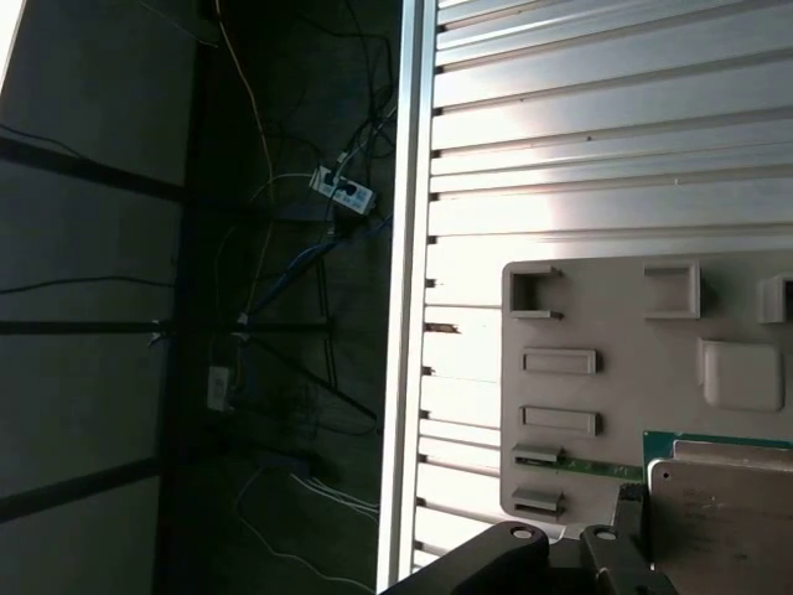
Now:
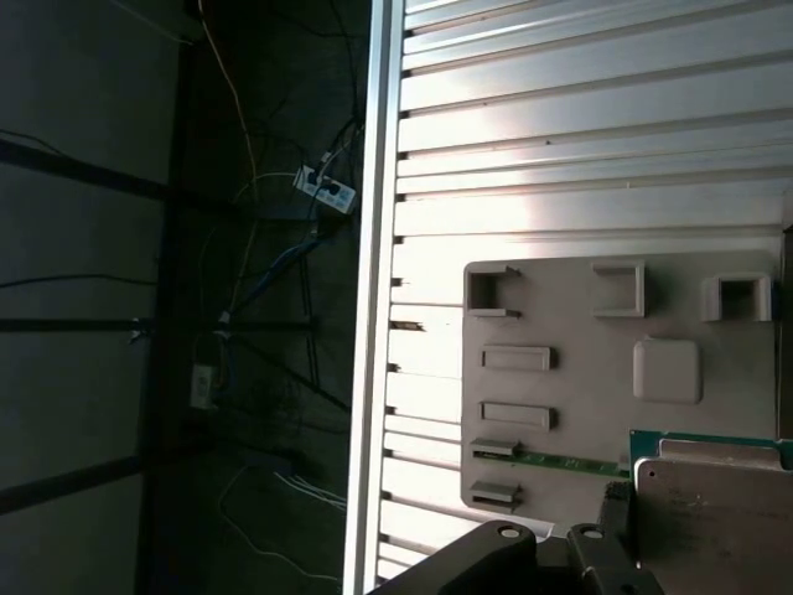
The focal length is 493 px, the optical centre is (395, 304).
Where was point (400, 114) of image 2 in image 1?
[434, 111]
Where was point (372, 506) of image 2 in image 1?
[406, 513]
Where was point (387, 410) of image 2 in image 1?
[421, 415]
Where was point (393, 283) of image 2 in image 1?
[427, 284]
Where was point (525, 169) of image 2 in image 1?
[567, 166]
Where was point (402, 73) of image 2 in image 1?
[434, 69]
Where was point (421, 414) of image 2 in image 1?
[458, 419]
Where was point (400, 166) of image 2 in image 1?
[434, 165]
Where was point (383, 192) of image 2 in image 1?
[416, 191]
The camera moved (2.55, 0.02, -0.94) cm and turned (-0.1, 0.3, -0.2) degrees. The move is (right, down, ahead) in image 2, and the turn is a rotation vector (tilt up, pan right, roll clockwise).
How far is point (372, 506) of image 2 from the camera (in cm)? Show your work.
In image 1: (406, 513)
Lens distortion: small
Corrected for the turn = (406, 513) rotated by (0.1, -0.3, 0.2) degrees = (403, 512)
Parallax in x = 403 - 372 = 31 px
Pixels from centre = 403 - 395 = 8 px
Depth = (focal length * move right - pixels from centre * move ahead) / parallax = (493 * 2.55 - 8 * (-0.94)) / 31 = (1257.15 - (-7.52)) / 31 = 1264.67 / 31 = 40.8 cm
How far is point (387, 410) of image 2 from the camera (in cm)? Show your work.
In image 1: (421, 415)
Lens distortion: small
Corrected for the turn = (421, 415) rotated by (0.1, -0.3, 0.2) degrees = (418, 414)
Parallax in x = 418 - 387 = 31 px
Pixels from centre = 418 - 395 = 23 px
Depth = (focal length * move right - pixels from centre * move ahead) / parallax = (493 * 2.55 - 23 * (-0.94)) / 31 = (1257.15 - (-21.62)) / 31 = 1278.77 / 31 = 41.3 cm
